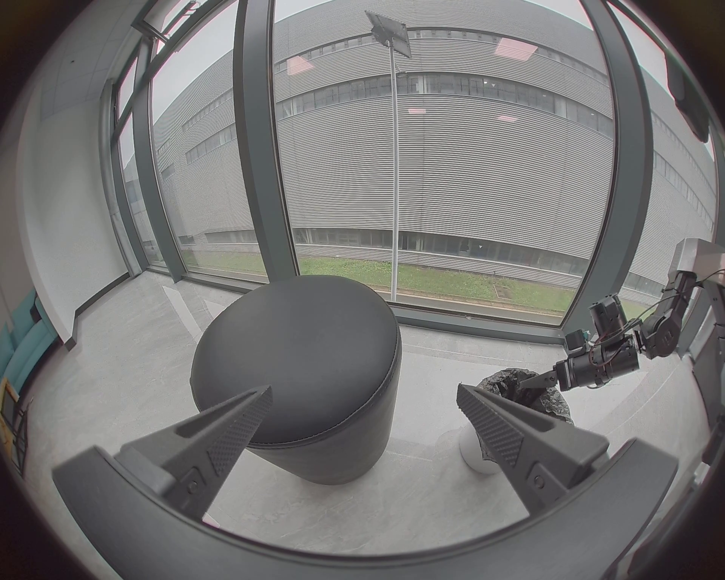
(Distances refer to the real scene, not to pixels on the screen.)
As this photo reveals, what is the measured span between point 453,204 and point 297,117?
723 millimetres

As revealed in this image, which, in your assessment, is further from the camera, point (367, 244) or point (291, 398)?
point (367, 244)

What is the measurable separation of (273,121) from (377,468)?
4.221ft

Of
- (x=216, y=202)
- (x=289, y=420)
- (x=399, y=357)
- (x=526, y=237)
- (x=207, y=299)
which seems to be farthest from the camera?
(x=207, y=299)

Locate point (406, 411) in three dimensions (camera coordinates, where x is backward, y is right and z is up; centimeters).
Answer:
(-55.1, 13.7, -37.9)

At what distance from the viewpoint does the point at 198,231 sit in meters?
1.17

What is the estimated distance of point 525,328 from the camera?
73.6 cm

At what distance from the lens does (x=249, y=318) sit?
0.26 meters

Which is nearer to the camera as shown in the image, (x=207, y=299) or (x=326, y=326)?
(x=326, y=326)

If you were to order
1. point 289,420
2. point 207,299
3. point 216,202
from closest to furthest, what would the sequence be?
point 289,420 → point 216,202 → point 207,299

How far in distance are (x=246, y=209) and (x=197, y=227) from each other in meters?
0.63

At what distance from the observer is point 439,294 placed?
856 millimetres

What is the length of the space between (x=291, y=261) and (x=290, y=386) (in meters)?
0.88

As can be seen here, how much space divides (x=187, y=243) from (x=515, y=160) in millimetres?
2191

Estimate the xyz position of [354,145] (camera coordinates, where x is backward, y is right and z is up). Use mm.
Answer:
(-638, -31, 553)

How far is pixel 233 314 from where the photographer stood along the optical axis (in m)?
0.28

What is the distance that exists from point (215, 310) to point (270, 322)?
1.14m

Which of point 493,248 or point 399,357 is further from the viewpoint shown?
point 493,248

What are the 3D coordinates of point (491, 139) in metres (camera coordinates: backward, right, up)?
(-0.482, 0.437, 0.515)

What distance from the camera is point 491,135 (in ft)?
1.56

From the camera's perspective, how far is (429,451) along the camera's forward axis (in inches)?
17.30

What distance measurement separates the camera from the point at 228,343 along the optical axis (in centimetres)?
22.6

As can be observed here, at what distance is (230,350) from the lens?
0.21 meters
